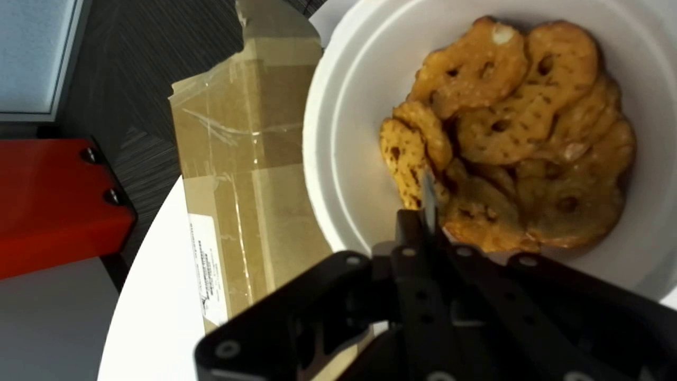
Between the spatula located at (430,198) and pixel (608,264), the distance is 6.9 cm.
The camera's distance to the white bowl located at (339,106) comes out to 17.9 cm.
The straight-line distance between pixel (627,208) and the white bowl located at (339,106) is 12.1 cm.
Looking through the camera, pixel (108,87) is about 211.9 cm away.
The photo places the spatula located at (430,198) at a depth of 14.9 cm.
